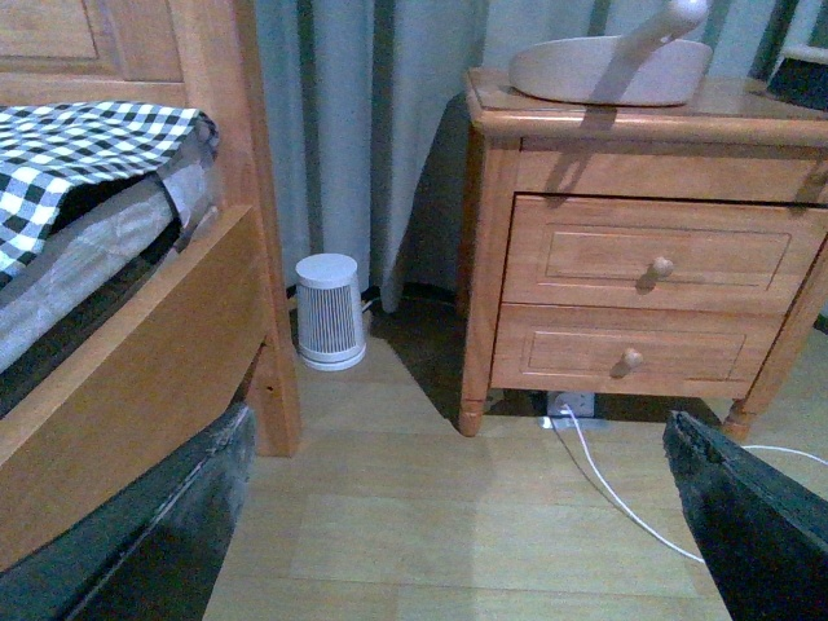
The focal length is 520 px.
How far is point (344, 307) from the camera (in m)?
0.95
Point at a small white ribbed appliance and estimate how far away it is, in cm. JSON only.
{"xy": [331, 337], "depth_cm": 97.2}
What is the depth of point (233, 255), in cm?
51.7
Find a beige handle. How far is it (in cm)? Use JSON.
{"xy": [663, 265], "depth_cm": 64.8}
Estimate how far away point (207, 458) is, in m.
0.08
